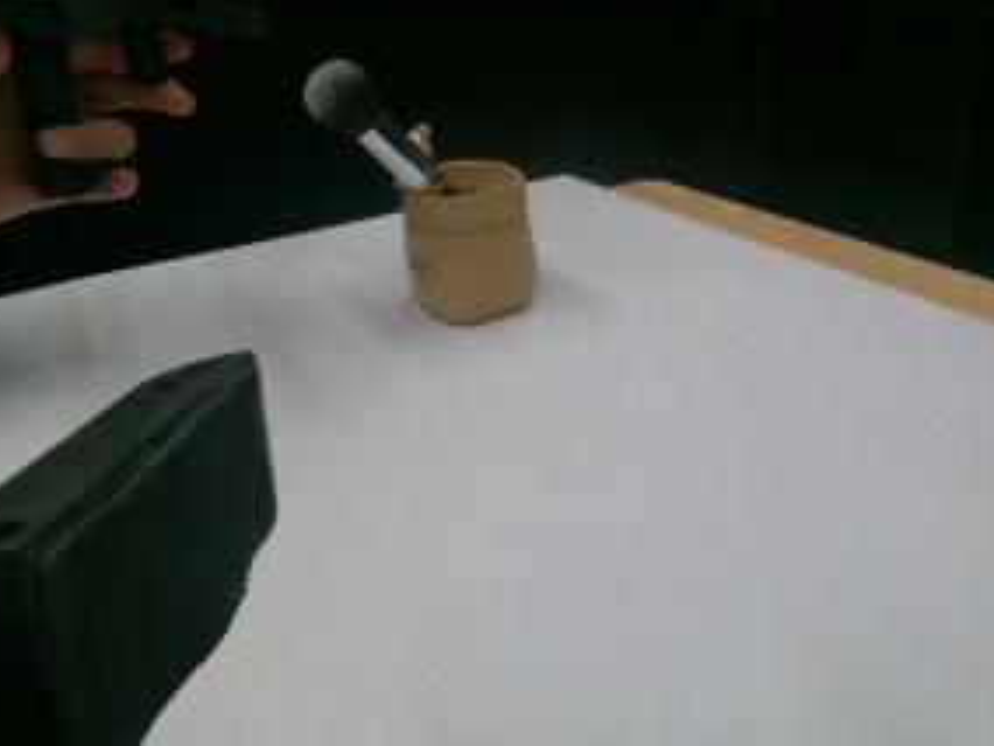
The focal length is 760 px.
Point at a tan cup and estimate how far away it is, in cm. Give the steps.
Pixel: (467, 229)
Edge pixels: (408, 250), (529, 233)
Span in the image = sqrt((529 - 408)^2 + (250 - 233)^2) = 122 px
Actual span: about 7.0 cm
Distance = focal length * actual span / span in the image = 760 * 7.0 / 122 = 43.6 cm
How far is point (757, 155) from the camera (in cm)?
159.8
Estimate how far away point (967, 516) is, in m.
0.272
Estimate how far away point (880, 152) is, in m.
1.548
